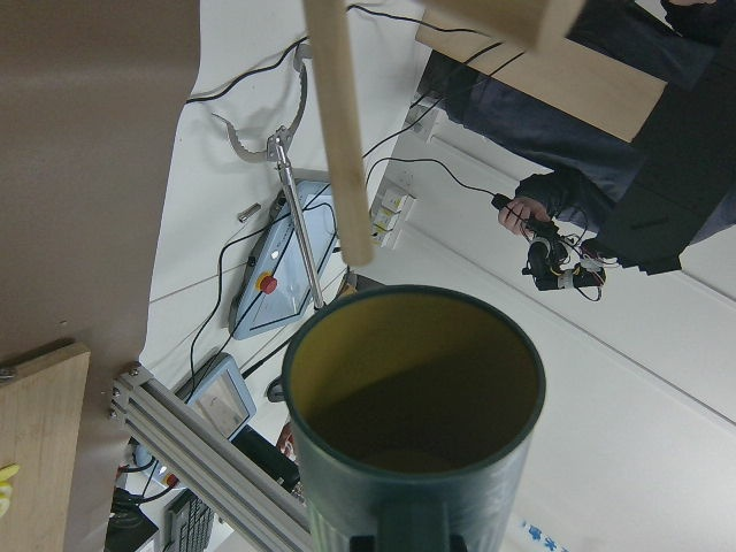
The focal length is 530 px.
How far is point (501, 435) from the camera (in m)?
0.19
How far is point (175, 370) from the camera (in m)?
0.85
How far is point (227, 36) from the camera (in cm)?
56.2
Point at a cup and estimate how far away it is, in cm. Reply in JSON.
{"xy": [415, 382], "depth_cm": 20.6}
